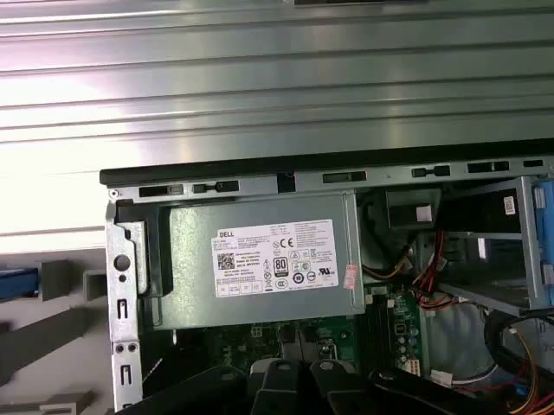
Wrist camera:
<question>So how long's the white label at [280, 257]?</question>
<answer>7.7 cm</answer>
<question>Determine the physical width of the white label at [280, 257].</question>
<answer>4.2 cm</answer>
